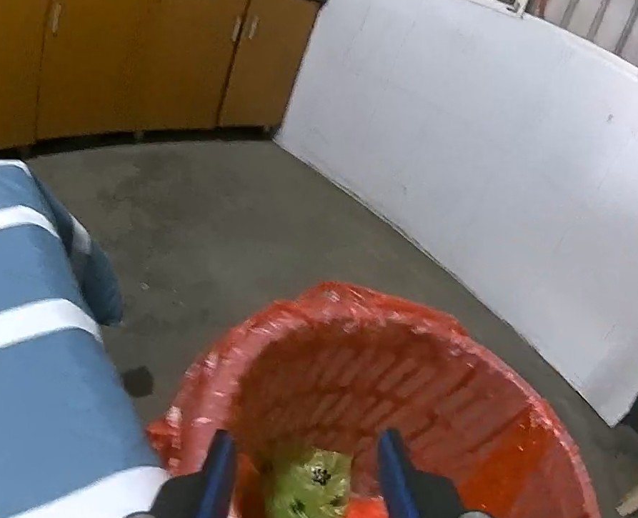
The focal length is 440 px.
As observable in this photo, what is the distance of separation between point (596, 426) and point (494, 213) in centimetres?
77.9

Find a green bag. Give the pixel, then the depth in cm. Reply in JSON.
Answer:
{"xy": [311, 491], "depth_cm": 33.8}

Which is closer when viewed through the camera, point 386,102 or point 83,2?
point 83,2

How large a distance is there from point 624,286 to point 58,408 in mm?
1400

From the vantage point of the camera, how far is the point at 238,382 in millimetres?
232

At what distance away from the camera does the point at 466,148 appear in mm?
1456

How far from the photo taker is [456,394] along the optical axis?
1.156 feet

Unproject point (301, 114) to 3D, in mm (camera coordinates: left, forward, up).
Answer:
(81, 2020, 693)

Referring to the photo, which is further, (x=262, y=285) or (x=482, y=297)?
(x=482, y=297)

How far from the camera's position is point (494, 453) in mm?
326

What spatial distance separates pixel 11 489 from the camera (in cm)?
13.9

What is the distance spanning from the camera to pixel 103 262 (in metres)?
0.589

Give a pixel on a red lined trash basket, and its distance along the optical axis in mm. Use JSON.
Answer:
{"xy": [511, 398], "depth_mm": 324}

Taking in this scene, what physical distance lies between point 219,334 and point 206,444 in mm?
804

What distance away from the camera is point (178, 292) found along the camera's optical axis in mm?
1047

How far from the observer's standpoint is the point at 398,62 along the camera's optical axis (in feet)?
5.227

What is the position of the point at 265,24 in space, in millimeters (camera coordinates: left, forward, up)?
(222, 1715, 1035)

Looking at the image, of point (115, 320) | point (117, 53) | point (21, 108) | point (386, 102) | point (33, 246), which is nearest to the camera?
point (33, 246)

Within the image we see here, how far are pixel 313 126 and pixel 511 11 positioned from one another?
1.030 meters

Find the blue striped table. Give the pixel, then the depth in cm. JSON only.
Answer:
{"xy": [11, 412], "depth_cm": 17.0}
